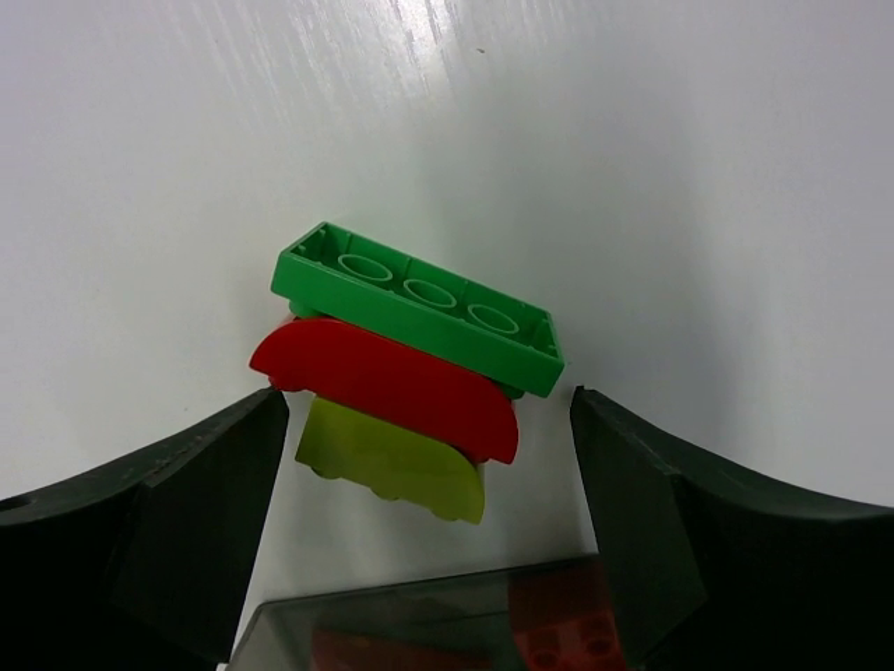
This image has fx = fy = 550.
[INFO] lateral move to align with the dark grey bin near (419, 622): Left: 0.5 cm
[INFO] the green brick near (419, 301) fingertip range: 4.0 cm
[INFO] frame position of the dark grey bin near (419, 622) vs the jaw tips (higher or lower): Lower
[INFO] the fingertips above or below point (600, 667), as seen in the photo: Above
